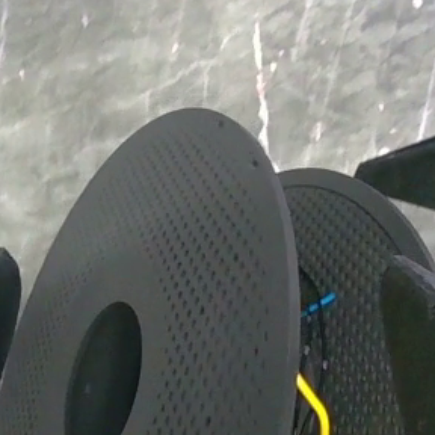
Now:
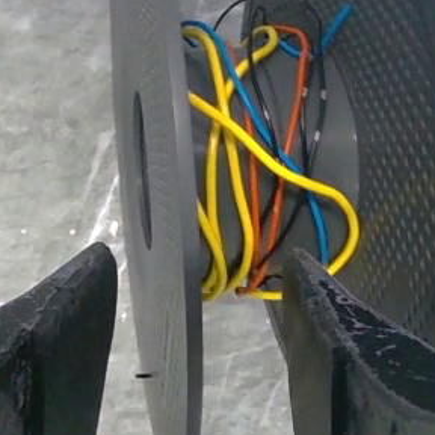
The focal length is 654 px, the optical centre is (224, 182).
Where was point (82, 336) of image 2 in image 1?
on the gripper
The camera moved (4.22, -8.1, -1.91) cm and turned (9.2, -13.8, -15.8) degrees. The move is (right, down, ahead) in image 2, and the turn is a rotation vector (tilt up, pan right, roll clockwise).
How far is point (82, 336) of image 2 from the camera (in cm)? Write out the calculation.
Match in image 1: it moves with the camera, so can't triangulate
Estimated depth ≈ 11.5 cm
